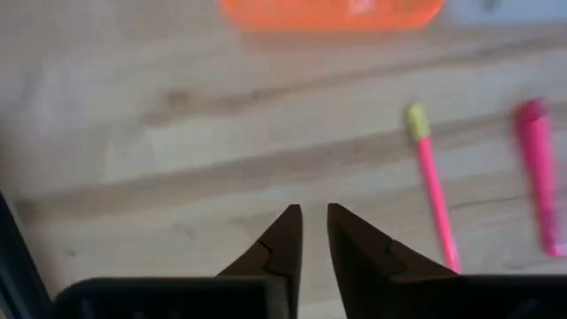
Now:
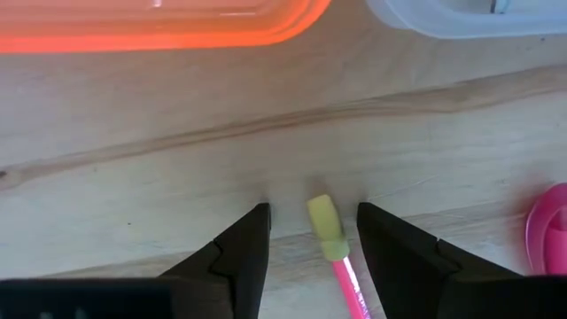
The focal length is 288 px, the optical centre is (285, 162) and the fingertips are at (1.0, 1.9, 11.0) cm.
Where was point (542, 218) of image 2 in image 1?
[526, 119]
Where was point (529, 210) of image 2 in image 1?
[518, 116]
